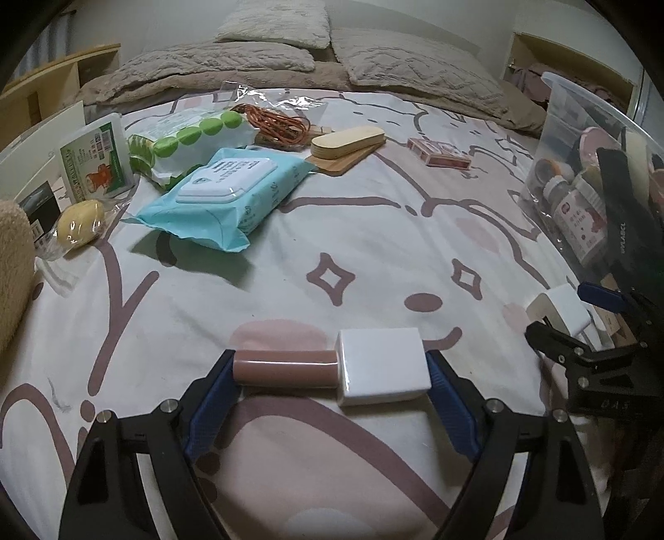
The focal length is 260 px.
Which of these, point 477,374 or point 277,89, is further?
point 277,89

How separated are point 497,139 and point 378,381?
0.724 meters

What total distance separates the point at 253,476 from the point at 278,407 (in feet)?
0.110

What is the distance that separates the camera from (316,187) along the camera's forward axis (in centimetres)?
21.4

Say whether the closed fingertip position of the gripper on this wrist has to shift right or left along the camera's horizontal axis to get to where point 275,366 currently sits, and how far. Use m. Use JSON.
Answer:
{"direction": "left", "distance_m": 0.022}

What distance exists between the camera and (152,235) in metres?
0.162

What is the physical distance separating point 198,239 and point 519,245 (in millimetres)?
281

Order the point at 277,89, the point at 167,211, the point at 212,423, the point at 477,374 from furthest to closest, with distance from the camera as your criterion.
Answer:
the point at 277,89
the point at 167,211
the point at 477,374
the point at 212,423

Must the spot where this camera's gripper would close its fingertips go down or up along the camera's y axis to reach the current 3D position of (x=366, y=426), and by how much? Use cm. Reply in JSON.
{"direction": "down", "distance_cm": 2.6}

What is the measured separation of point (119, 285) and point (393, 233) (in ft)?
0.660

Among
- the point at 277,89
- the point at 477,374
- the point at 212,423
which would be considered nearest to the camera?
the point at 212,423

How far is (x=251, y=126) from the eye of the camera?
0.239 m

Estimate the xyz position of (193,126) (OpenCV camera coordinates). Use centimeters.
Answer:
(-13.6, -15.8, 19.3)

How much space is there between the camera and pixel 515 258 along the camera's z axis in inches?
7.44

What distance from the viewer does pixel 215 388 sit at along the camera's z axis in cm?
8.2

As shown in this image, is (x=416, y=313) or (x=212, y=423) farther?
(x=416, y=313)

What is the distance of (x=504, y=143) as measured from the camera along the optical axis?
1.550 feet

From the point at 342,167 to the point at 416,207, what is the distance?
86 mm

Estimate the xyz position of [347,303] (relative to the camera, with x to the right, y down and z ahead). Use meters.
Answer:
(0.010, 0.011, 0.138)

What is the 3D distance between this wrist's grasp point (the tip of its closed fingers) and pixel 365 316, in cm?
2.6

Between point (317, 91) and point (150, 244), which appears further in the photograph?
point (317, 91)

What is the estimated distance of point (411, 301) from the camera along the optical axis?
0.143 meters

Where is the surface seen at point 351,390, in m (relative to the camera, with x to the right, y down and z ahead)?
(0.009, 0.042, 0.094)

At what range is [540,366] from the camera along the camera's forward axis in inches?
4.63

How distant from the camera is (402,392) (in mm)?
94

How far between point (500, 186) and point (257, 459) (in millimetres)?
418

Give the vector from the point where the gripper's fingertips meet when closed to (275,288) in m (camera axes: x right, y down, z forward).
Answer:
(-0.030, -0.033, 0.010)
